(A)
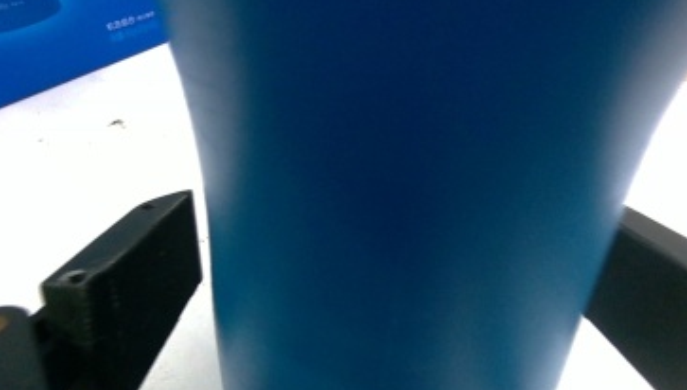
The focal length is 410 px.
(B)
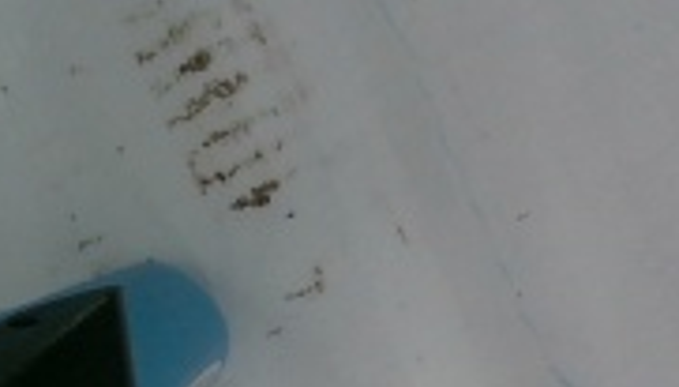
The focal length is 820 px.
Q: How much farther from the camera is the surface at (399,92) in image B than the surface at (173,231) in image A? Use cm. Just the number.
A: 18.0
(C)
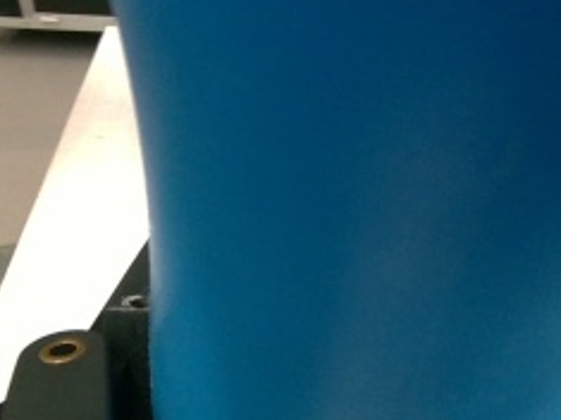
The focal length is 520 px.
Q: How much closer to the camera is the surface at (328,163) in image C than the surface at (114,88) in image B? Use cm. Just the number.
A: 22.7
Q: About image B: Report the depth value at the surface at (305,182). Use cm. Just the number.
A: 26.6
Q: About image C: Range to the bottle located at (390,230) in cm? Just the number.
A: 4.6
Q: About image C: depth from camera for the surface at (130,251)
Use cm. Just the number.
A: 25.8
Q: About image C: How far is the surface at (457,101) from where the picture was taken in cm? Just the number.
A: 4.0
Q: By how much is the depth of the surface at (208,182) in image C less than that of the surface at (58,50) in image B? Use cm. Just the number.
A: 22.3
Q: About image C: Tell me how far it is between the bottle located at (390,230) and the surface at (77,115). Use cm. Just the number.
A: 34.8
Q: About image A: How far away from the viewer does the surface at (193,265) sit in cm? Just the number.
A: 9.6
